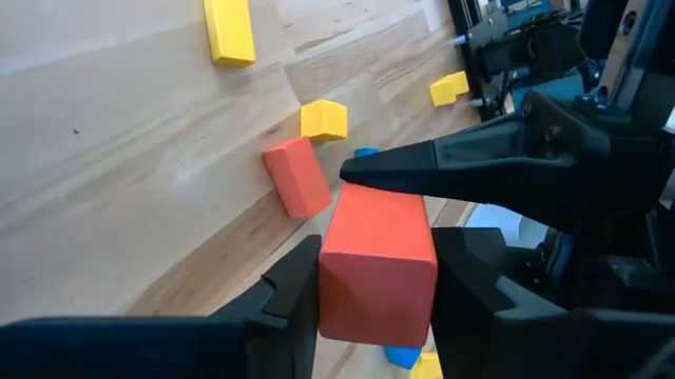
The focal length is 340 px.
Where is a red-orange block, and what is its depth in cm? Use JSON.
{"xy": [378, 263], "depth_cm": 8.5}
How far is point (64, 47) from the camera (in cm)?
19.0
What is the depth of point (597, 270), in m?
0.116
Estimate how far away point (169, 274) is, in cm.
22.5
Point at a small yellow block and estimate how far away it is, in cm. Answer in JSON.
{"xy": [324, 122], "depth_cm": 29.3}
